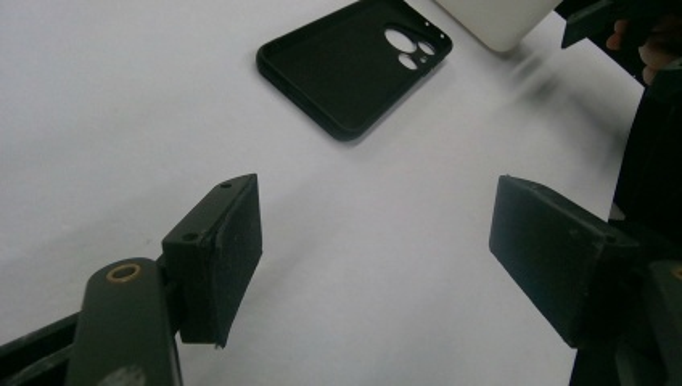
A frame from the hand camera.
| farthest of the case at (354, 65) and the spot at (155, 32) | the case at (354, 65) |
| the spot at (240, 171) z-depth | 17cm |
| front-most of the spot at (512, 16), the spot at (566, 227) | the spot at (566, 227) |
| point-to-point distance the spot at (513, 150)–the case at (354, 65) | 14cm |
